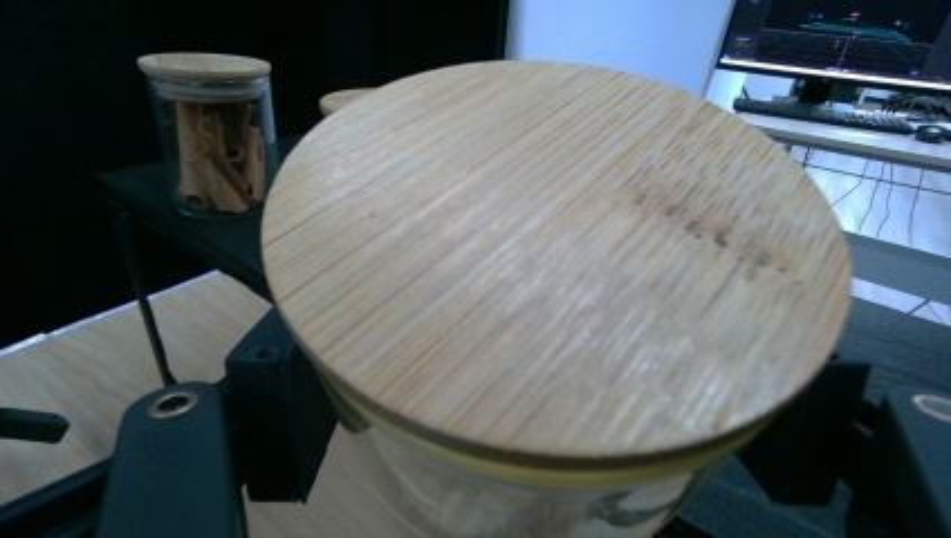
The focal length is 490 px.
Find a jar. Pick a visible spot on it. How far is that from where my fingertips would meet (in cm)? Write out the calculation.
Where the fingertips would meet: at (512, 305), depth ≈ 11.2 cm
Jar: at (555, 258), depth ≈ 4.5 cm
Forward = object depth - fingertip depth = 4.5 - 11.2 = -6.7 cm
Right of the fingertips ≈ -0.1 cm
Down from the fingertips ≈ -0.9 cm
Distance = sqrt(forward^2 + right^2 + down^2) = sqrt((-6.7)^2 + (-0.1)^2 + (-0.9)^2) = 6.8 cm
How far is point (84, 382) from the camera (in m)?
0.455
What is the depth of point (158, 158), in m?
1.197
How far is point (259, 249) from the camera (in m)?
0.262
